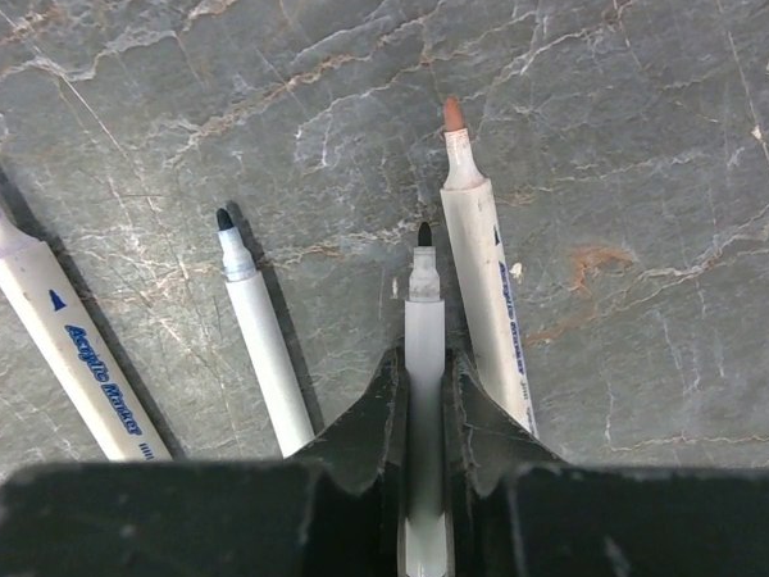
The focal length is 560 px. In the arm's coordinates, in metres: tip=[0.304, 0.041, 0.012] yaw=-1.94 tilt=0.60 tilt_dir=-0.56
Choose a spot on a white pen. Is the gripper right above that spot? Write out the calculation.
White pen: pixel (23, 266)
Spot straight below the gripper: (426, 354)
Gap right in the image ≈ -0.093 m
Gap up in the image ≈ 0.029 m
Image right, in the arm's axes = (cos(yaw), sin(yaw)) = (cos(-1.94), sin(-1.94)) = (-0.361, -0.933)
Image up, in the arm's axes = (-sin(yaw), cos(yaw)) = (0.933, -0.361)
Move = gap right · image right + gap up · image up = -0.093 · (-0.361, -0.933) + 0.029 · (0.933, -0.361) = (0.061, 0.076) m
Goal = tip + move = (0.304, 0.041) + (0.061, 0.076) = (0.365, 0.117) m
Length of the move = √(0.061² + 0.076²) = 0.097 m
Lined up (within 0.02 m)? 0.097 ≥ 0.02, so no
